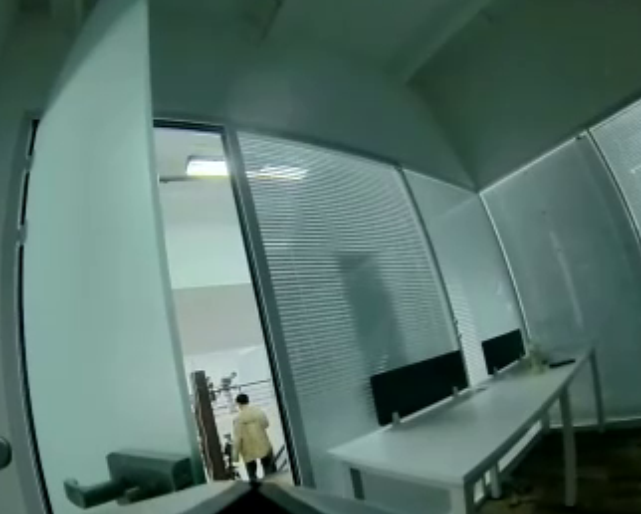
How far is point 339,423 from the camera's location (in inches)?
42.99

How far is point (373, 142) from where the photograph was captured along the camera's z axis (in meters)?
2.05

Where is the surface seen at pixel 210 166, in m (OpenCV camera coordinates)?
(-0.856, -0.757, 2.325)

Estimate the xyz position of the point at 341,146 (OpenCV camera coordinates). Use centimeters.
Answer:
(13.3, -65.4, 181.6)

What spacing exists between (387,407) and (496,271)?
71.47 inches

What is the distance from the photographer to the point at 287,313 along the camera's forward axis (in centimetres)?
116.6

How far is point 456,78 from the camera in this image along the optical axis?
2899 millimetres

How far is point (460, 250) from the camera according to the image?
219.4cm

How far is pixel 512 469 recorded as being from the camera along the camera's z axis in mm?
1637

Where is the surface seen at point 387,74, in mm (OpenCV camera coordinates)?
(673, -1746, 2829)

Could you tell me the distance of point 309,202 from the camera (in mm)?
1504

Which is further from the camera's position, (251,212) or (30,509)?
(251,212)

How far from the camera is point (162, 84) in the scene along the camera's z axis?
1267mm

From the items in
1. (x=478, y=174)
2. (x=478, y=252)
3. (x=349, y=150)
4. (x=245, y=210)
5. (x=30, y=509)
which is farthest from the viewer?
(x=478, y=174)

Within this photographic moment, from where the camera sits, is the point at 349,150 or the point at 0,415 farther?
the point at 349,150

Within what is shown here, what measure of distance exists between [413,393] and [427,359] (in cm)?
21.3

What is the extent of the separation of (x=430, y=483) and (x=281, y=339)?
692 mm

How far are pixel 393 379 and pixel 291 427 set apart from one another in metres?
0.54

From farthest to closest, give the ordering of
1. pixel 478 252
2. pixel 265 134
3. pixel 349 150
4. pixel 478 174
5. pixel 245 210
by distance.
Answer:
pixel 478 174 > pixel 478 252 > pixel 349 150 > pixel 265 134 > pixel 245 210

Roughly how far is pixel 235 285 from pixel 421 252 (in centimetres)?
187.0

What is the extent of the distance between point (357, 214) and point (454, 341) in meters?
0.96

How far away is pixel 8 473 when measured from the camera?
1.271ft

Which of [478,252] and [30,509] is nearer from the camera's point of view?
[30,509]
